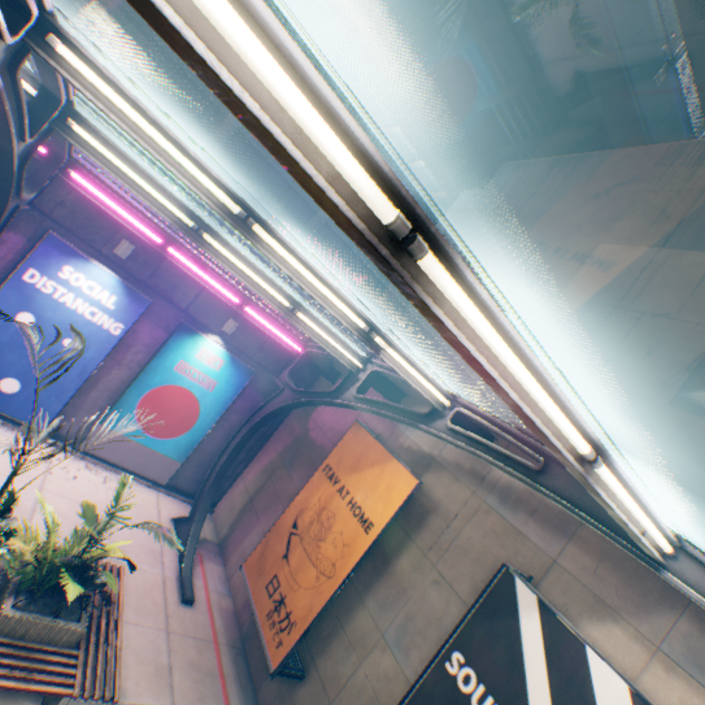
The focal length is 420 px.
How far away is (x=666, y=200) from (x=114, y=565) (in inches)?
525

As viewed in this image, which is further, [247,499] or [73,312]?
[247,499]

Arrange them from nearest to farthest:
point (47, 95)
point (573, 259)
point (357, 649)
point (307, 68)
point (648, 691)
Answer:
point (307, 68), point (648, 691), point (47, 95), point (357, 649), point (573, 259)

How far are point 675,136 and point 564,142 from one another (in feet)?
10.9

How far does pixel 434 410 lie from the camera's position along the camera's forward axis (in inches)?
300

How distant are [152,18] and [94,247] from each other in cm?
1062

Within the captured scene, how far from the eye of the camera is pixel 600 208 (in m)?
9.78

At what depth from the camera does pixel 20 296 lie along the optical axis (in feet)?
31.7

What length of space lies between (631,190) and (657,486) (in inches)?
272

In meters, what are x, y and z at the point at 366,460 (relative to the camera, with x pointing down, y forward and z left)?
(2.32, 9.01, -0.31)

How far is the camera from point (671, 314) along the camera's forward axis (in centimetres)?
726

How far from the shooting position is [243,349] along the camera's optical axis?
41.0ft

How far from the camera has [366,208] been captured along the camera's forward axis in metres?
1.75

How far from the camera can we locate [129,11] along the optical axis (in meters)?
24.6

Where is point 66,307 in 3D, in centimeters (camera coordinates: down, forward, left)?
(-111, 1012, 695)

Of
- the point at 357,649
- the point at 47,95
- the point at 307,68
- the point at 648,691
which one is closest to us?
the point at 307,68

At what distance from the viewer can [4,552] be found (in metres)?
5.49

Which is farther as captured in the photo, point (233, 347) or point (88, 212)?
point (233, 347)

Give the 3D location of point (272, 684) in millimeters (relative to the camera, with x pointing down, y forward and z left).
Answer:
(6699, 8465, 1620)

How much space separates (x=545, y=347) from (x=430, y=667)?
606 cm

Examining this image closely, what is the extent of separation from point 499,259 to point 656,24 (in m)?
23.4

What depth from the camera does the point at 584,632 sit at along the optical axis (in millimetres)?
5652

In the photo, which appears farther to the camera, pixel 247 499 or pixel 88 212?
pixel 247 499
